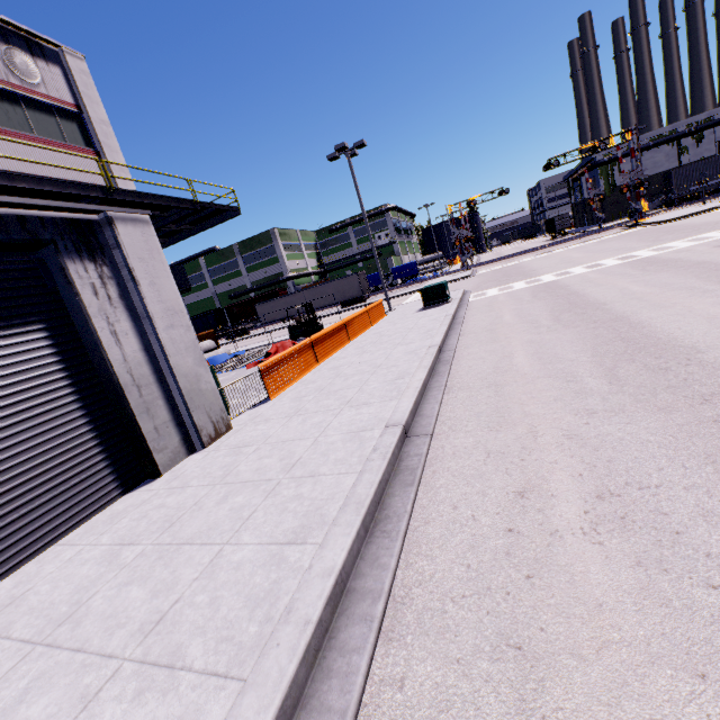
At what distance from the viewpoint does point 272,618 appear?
2.91m

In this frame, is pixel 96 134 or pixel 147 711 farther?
pixel 96 134

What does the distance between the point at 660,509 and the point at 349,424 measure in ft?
14.3

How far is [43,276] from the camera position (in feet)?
19.2

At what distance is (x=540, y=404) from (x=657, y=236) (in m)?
24.1

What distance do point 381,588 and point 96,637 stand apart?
2.65 m

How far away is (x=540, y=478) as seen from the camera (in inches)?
157

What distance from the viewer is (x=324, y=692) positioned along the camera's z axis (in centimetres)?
244

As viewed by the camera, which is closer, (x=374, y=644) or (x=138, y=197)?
(x=374, y=644)

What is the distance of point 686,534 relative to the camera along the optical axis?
2.85 m

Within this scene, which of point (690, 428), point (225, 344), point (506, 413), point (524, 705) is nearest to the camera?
point (524, 705)

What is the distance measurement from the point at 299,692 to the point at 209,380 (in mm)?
6531

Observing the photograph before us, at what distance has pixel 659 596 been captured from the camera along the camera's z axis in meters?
2.47

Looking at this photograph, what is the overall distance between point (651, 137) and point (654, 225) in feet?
117

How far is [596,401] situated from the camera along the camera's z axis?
17.2 ft

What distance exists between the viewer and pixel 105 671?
2895mm

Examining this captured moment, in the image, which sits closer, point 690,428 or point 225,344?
point 690,428

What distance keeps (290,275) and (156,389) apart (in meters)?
56.3

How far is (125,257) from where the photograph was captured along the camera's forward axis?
673 centimetres

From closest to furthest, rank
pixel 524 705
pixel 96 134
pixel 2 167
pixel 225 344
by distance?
1. pixel 524 705
2. pixel 2 167
3. pixel 96 134
4. pixel 225 344

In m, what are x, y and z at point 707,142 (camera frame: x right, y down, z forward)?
(48.75, -30.57, 50.56)

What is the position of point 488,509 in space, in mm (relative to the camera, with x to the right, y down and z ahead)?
(1349, 1562, 3771)

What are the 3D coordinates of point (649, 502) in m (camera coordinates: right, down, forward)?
(2.62, 1.29, 3.26)
